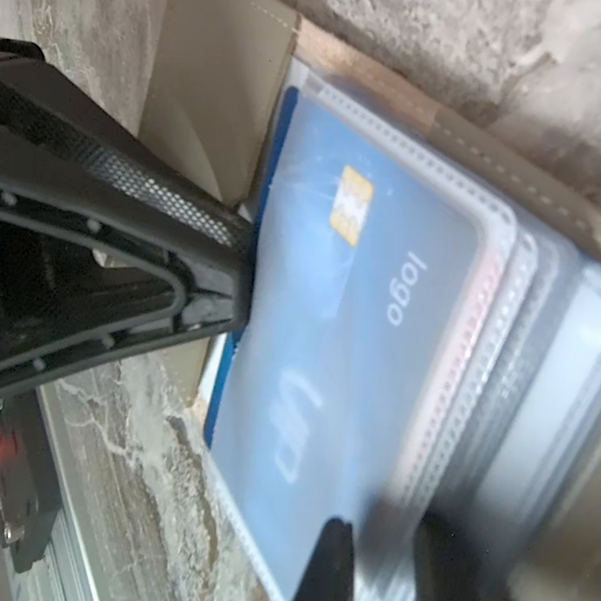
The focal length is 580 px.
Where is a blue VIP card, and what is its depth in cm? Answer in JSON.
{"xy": [382, 231], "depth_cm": 9.5}
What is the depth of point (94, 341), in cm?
12.6
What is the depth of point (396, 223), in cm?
9.3
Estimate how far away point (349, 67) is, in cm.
11.6
